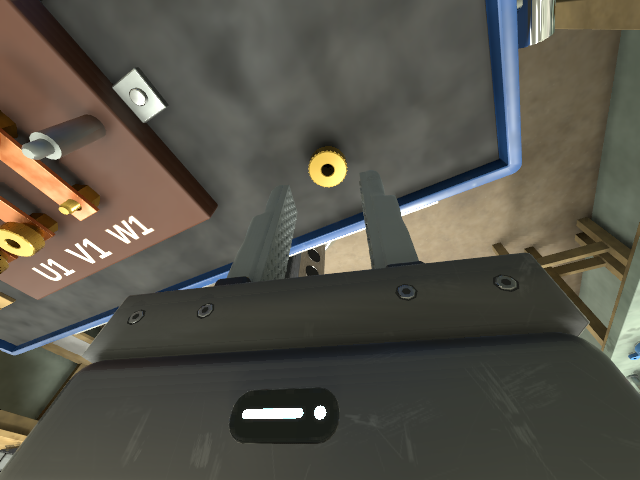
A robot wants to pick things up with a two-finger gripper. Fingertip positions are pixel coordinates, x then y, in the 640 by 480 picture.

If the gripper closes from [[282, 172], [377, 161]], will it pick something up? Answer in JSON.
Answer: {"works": true}

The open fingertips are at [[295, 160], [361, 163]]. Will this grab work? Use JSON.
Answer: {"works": true}

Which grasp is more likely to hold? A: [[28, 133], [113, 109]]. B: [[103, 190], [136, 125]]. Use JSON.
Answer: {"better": "A", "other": "misses"}

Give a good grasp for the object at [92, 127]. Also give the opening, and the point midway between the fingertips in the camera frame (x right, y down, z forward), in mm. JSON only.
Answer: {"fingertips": [[25, 126], [128, 143]], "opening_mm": 56, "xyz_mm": [-139, -60, 148]}

